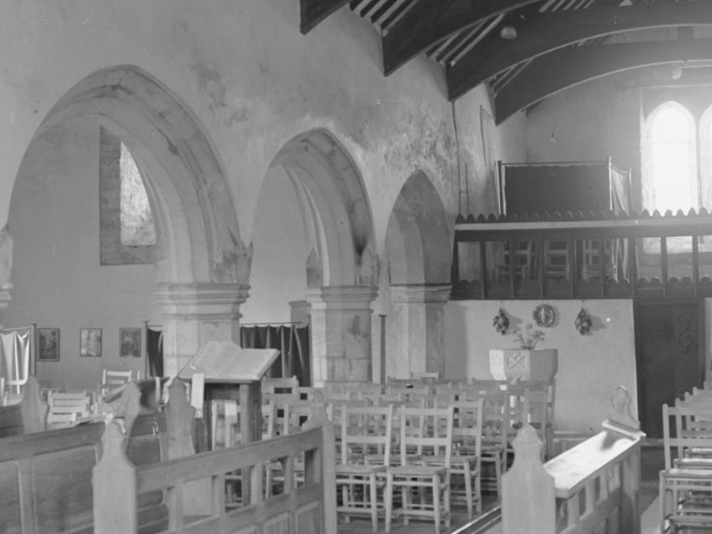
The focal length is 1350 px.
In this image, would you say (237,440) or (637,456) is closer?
(637,456)

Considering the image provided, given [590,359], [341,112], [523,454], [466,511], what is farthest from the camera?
[590,359]

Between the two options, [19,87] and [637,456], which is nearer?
[637,456]

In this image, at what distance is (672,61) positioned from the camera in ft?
61.5

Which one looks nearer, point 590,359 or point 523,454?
point 523,454

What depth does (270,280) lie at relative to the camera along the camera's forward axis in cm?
1815

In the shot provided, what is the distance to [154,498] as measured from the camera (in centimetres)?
686

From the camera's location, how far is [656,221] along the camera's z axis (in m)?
16.1

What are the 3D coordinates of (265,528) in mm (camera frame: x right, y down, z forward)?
(-390, 1128, 5798)

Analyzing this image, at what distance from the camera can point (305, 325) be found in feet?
53.6

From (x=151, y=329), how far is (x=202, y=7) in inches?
266

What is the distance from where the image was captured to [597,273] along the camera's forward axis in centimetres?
1641

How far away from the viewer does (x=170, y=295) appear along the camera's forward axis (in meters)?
10.9

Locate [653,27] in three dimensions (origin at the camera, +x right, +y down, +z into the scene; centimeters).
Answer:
(383, -308, 1770)

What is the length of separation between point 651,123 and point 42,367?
10.1 metres

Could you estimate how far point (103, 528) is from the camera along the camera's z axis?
186 inches

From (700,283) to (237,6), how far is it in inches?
298

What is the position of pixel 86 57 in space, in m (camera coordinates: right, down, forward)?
(-1.81, -1.40, 8.96)

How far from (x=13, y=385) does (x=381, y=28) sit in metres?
5.67

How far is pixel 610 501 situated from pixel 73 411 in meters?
7.36

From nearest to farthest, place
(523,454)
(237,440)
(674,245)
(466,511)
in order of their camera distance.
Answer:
(523,454), (237,440), (466,511), (674,245)

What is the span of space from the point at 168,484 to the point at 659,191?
1706 centimetres

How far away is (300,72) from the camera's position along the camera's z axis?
1256 cm
